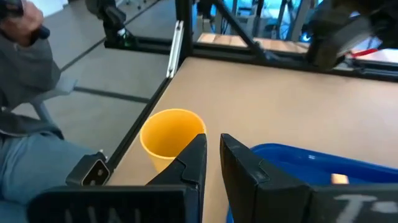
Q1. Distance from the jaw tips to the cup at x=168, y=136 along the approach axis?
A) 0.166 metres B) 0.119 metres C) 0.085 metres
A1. A

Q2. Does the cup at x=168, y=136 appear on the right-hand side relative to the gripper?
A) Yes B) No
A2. B

